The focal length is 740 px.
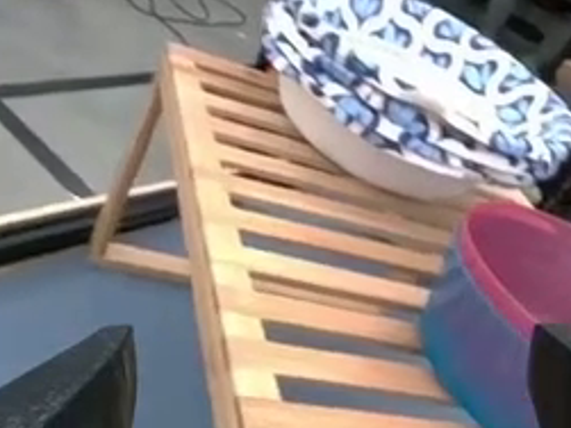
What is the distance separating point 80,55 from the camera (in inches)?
102.19

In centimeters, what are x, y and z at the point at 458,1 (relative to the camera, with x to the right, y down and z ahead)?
(102.4, -126.4, 442.8)

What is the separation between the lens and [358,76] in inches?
14.18

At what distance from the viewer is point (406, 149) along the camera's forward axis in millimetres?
366

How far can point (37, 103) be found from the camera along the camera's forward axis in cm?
222.9

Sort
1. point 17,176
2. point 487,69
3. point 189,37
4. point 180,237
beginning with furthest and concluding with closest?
point 189,37 → point 17,176 → point 180,237 → point 487,69

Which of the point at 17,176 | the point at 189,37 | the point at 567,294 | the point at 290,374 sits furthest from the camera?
the point at 189,37

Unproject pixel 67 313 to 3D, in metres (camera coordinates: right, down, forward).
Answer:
(-0.143, 0.065, 0.477)

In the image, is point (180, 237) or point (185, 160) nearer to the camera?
point (185, 160)

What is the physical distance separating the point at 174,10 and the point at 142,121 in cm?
306.5

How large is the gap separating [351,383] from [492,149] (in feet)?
0.493

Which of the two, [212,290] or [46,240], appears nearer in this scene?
[212,290]

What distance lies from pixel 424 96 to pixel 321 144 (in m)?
0.073

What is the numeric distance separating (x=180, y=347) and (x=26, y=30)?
92.45 inches

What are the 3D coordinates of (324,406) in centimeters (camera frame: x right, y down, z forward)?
(1.4, 7.2, 27.4)

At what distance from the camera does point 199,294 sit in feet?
0.981

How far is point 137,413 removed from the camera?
0.440 metres

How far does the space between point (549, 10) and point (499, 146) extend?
393.7 cm

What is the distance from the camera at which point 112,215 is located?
0.517 m

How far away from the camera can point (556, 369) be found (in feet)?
0.325

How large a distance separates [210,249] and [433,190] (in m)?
0.155

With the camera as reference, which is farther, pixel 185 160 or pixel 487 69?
pixel 487 69

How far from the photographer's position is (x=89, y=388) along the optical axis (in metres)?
0.082
